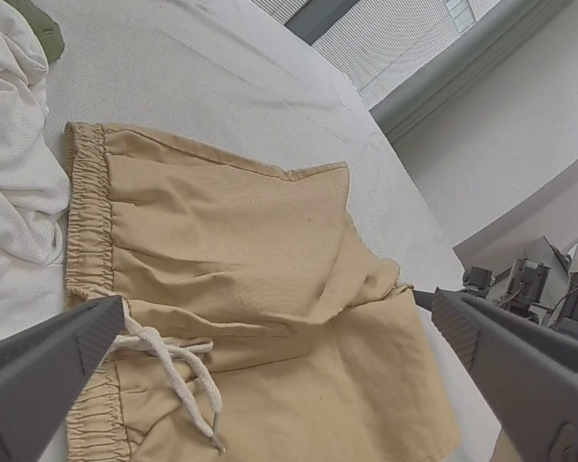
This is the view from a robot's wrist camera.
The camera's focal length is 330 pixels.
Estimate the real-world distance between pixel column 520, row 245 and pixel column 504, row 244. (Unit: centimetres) 11.6
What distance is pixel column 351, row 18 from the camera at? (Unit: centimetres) 127.5
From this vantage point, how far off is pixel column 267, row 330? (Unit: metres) 0.256
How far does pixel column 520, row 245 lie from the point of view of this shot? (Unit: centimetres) 225.5
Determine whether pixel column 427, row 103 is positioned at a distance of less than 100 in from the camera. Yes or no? yes
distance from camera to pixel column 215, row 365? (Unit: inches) 9.1
